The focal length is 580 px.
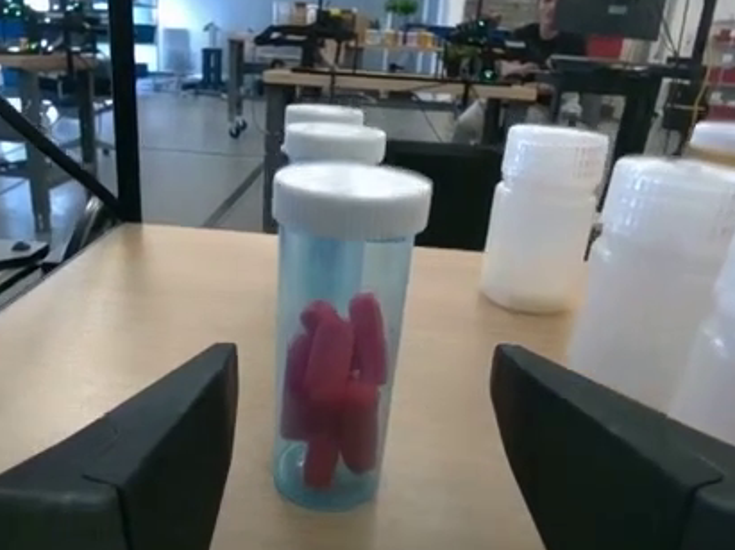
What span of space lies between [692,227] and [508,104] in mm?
2921

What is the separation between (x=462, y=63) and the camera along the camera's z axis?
2.956 m

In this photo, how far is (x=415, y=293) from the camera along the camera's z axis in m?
0.219

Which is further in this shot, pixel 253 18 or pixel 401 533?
pixel 253 18

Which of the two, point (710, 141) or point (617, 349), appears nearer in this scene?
point (617, 349)

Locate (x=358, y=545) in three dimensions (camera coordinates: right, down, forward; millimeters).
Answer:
(-2, 51, 110)

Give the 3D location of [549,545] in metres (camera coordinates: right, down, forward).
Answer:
(0.027, 0.040, 0.089)

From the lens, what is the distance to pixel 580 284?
0.757 feet

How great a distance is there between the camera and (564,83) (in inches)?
118.99

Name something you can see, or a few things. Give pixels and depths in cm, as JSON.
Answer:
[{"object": "shelf board", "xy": [6, 386], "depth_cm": 13.9}]

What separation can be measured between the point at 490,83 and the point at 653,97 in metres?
0.962

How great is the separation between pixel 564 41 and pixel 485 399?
3.297 metres

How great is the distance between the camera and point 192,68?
4.756 m

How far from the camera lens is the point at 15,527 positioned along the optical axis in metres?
0.038

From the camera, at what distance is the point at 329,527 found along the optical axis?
4.47 inches

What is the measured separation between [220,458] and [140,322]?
0.099 meters

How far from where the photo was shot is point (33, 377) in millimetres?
144
